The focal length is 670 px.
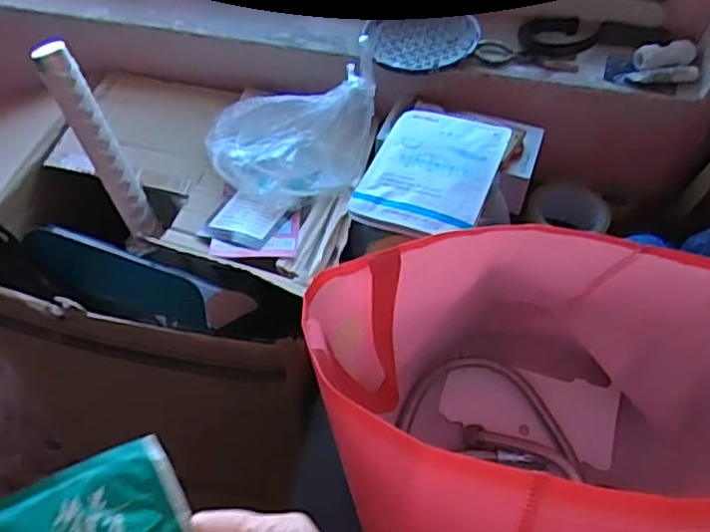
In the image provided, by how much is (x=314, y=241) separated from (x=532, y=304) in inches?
9.28

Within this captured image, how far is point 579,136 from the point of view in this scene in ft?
2.76

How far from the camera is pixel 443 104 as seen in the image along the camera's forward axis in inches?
32.72

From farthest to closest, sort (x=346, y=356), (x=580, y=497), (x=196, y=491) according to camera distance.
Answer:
(x=196, y=491), (x=346, y=356), (x=580, y=497)

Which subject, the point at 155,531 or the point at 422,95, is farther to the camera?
the point at 422,95

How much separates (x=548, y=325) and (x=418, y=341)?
15.8cm

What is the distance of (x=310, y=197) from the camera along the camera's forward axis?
2.462 ft

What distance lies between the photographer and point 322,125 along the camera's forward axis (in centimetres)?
75.0

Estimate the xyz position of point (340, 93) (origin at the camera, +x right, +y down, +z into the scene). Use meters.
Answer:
(-0.016, -0.195, 0.749)

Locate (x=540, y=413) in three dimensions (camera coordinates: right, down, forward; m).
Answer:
(0.193, 0.153, 0.689)

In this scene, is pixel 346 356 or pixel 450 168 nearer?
pixel 346 356

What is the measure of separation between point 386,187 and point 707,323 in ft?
1.01

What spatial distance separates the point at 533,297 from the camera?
667 mm

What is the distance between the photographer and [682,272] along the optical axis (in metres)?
0.55

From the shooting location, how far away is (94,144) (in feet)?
2.37

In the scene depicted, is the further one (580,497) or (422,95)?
(422,95)

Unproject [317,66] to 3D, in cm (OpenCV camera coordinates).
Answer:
(-5.1, -27.3, 90.9)

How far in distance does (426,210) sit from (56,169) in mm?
480

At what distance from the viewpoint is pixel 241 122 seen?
77.2 centimetres

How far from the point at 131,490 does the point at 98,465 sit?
0.02 metres

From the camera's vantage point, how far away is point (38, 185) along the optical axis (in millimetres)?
810

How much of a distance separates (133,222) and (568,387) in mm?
528

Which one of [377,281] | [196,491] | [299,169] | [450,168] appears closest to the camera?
[377,281]
